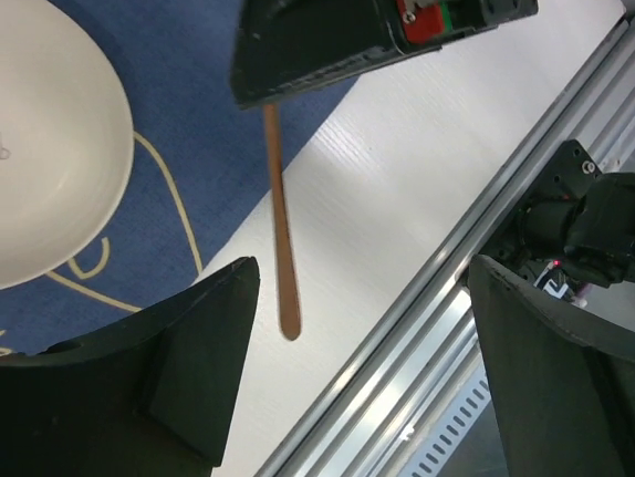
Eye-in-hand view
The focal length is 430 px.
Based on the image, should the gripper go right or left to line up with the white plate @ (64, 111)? Left
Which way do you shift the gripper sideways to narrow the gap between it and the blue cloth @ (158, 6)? Left
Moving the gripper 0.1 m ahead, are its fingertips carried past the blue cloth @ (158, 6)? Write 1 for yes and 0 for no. 0
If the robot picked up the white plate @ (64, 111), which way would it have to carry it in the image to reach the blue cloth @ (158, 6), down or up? Up
